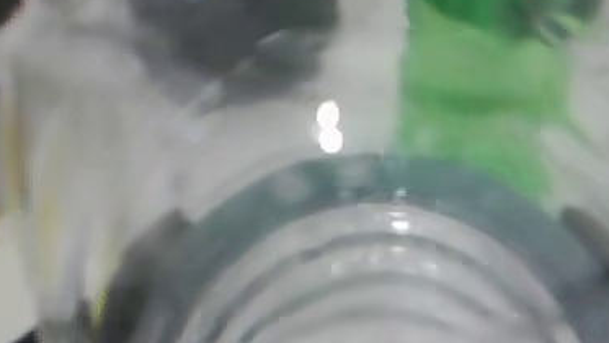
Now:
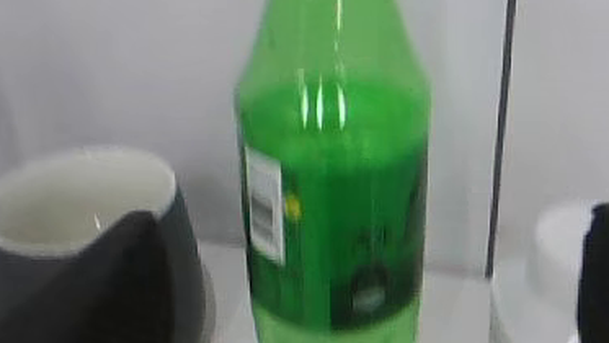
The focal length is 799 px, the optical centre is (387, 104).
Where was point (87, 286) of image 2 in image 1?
on the gripper
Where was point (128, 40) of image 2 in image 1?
out of view
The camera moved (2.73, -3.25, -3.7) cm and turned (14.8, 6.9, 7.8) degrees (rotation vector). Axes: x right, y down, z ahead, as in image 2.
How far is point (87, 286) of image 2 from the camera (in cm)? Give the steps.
Match in image 1: it moves with the camera, so can't triangulate
Depth ≈ 9.6 cm
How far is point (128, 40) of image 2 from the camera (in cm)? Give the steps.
Match in image 1: out of view, so can't triangulate
Depth ≈ 41.4 cm
